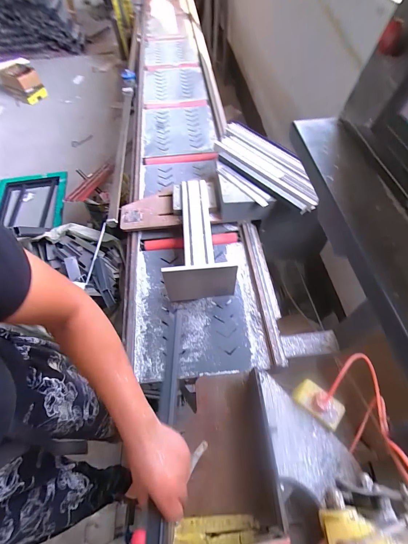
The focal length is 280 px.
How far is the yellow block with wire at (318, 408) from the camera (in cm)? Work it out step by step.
Edge pixels: (297, 386), (341, 420)
True size: about 12.4 cm
Apparent size = sqrt((341 - 297)^2 + (420 - 386)^2) = 56 px
Depth = focal length * true size / apparent size = 280 * 12.4 / 56 = 62.0 cm
